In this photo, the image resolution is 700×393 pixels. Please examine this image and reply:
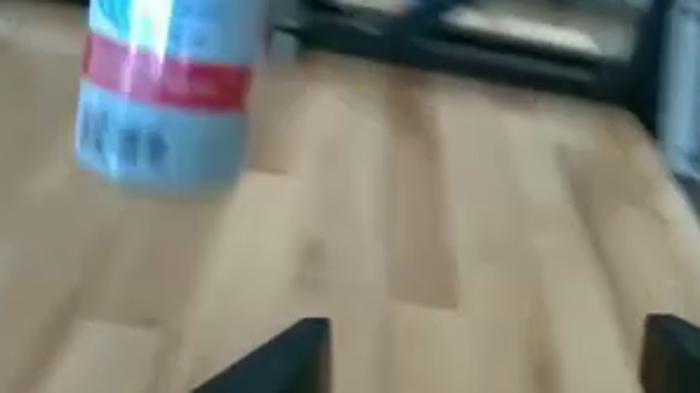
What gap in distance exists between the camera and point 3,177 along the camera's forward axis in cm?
42.7

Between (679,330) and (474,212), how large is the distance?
1.260 feet

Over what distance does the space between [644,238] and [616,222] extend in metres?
0.022

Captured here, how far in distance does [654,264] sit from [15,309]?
35.5 cm

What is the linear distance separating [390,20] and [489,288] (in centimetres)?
30.9

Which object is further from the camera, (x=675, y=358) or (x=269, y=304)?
(x=269, y=304)

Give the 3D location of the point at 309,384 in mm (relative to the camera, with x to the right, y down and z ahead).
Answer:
(-5, 22, 90)

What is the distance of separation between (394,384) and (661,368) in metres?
0.257

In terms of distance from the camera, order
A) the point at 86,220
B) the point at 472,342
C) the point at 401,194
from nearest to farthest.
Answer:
the point at 472,342 < the point at 86,220 < the point at 401,194

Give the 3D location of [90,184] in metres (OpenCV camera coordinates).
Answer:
(-0.141, -0.006, 0.436)

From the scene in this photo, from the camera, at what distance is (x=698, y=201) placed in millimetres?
541

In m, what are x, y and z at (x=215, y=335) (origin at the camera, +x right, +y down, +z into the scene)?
(-0.060, 0.064, 0.353)

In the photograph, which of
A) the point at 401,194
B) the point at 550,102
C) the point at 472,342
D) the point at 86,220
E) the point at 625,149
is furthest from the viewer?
the point at 550,102

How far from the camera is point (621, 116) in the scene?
64.8cm

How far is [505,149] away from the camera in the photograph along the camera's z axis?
1.832 feet

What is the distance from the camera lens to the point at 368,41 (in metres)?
0.644

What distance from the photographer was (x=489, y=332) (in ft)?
1.259

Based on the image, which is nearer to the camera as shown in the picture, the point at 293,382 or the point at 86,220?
the point at 293,382

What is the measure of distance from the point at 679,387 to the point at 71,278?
0.327 m

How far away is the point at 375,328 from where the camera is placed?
0.373 meters

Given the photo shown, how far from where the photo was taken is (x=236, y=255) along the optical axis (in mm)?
404

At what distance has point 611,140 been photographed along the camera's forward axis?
23.74 inches

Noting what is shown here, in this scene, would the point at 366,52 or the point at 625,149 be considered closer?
the point at 625,149
